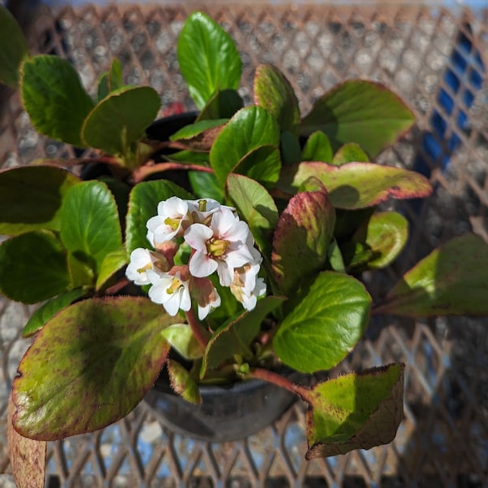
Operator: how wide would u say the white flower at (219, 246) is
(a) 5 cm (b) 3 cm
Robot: b
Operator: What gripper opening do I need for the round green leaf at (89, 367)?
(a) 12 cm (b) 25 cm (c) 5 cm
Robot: c
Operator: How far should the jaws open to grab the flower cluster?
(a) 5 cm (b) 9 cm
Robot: a
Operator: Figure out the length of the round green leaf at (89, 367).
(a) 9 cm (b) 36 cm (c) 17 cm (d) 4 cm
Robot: a
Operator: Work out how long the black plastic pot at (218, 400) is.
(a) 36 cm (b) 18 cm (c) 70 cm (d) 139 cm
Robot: b
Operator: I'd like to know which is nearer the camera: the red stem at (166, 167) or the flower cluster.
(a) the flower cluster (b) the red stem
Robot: a
